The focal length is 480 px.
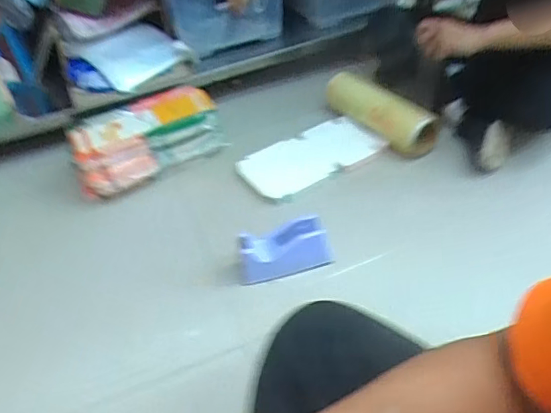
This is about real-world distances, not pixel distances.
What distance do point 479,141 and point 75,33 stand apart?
1191 mm

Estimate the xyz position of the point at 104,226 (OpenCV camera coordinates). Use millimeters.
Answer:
(-437, 52, 1224)

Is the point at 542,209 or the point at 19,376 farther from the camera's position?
the point at 542,209

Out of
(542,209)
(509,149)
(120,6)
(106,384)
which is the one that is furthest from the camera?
(120,6)

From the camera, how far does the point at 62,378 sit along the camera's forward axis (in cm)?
74.8

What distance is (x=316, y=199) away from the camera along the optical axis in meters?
1.07

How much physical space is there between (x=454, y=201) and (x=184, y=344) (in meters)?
0.74

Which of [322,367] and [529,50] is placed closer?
[322,367]

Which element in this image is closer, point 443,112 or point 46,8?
point 443,112

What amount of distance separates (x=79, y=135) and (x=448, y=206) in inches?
35.93

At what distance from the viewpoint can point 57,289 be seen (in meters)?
0.98

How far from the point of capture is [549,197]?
1202 millimetres

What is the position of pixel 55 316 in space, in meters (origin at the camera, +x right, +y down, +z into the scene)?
(-0.406, 0.203, 0.887)

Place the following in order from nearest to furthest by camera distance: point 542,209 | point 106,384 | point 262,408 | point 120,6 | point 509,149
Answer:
point 262,408
point 106,384
point 509,149
point 542,209
point 120,6

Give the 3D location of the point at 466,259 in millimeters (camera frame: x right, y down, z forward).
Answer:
(509, 140, 1275)

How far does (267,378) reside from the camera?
47.7cm

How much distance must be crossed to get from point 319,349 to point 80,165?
0.88m

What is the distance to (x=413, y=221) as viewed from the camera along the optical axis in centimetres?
118.6

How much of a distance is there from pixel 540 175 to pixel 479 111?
0.702 feet

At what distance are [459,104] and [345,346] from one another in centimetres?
87.0

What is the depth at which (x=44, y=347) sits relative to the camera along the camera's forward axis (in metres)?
0.82

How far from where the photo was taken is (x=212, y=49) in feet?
5.77

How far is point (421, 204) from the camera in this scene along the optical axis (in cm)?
115.9
